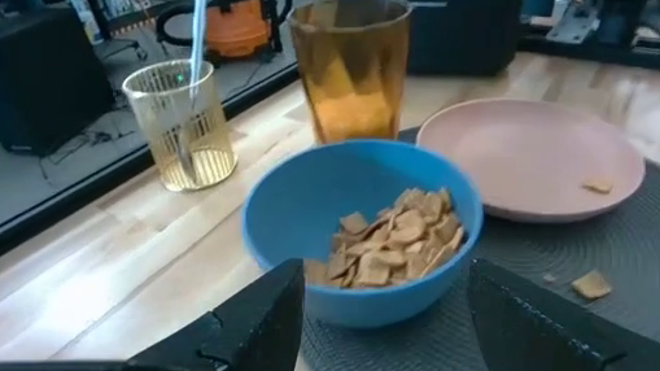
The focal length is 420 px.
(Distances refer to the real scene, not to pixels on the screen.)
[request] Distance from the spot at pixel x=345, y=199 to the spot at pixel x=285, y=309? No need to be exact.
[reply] It comes to 252 millimeters.
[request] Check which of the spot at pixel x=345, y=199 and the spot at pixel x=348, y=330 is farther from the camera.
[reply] The spot at pixel x=345, y=199 is further away.
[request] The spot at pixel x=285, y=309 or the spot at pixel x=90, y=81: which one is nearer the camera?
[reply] The spot at pixel x=285, y=309 sits closer.
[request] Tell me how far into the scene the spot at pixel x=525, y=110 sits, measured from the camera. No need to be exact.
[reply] Close to 453 millimeters.
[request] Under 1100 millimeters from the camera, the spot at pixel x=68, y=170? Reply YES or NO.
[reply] NO
